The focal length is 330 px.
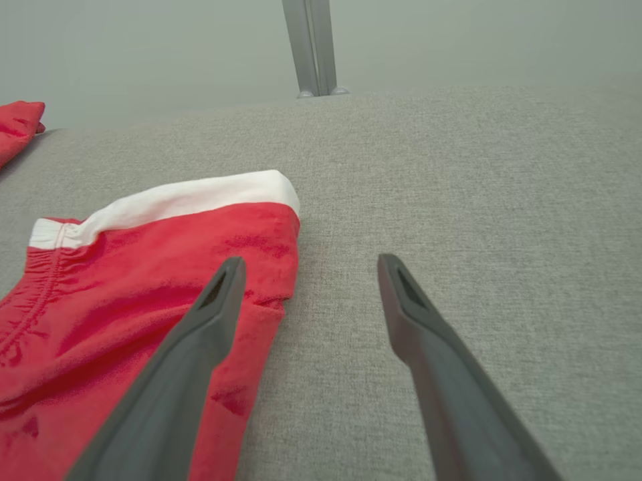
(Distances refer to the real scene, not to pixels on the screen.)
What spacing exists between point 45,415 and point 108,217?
99mm

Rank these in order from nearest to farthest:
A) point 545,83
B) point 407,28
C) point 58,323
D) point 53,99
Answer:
point 58,323 < point 545,83 < point 407,28 < point 53,99

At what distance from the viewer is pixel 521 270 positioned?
0.181m

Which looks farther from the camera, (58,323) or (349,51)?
(349,51)

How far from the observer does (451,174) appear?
0.235m

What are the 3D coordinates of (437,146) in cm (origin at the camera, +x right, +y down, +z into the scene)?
(8.9, -7.2, 25.9)

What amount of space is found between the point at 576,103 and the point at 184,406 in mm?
353

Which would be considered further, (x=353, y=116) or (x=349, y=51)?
(x=349, y=51)

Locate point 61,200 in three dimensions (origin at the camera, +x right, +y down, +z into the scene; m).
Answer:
(-0.234, -0.036, 0.279)

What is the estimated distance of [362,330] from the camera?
0.170 m

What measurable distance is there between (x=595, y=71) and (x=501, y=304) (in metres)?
0.624

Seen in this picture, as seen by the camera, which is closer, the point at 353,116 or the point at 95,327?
the point at 95,327

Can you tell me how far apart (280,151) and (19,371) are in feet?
0.729

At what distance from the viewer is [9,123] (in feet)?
1.224

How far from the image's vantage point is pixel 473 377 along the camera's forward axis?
0.222ft

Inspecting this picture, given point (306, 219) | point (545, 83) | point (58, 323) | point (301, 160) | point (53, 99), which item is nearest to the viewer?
point (58, 323)

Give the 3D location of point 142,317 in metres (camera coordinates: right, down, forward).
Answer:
(-0.079, 0.034, 0.141)

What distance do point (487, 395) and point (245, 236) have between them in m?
0.124

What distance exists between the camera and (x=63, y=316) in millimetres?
139

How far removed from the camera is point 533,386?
14.7cm

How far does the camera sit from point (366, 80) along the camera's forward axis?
0.618 metres

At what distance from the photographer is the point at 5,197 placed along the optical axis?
0.995ft

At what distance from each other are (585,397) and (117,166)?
376mm
